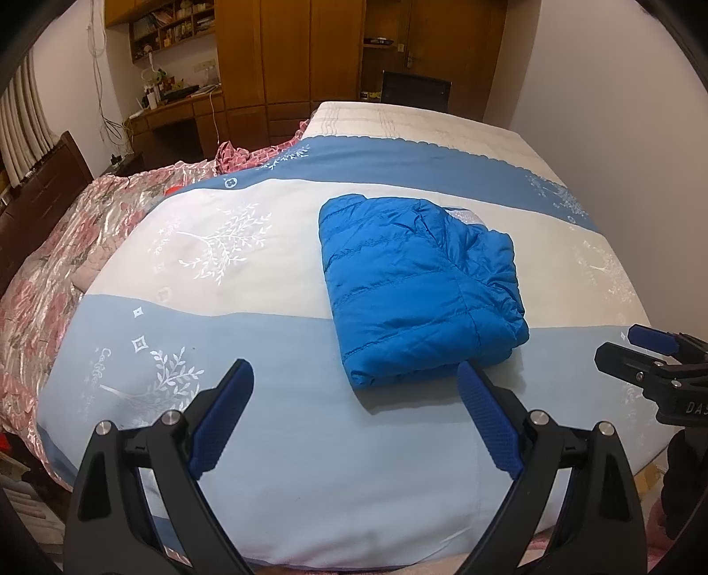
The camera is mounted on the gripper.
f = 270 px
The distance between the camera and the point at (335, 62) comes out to 144 centimeters.
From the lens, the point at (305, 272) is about 41 centimeters away.
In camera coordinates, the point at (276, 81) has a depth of 152 centimeters.
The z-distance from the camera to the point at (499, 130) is 102 centimeters.
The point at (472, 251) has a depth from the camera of 34 centimeters.
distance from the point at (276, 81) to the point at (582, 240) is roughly 211 centimeters
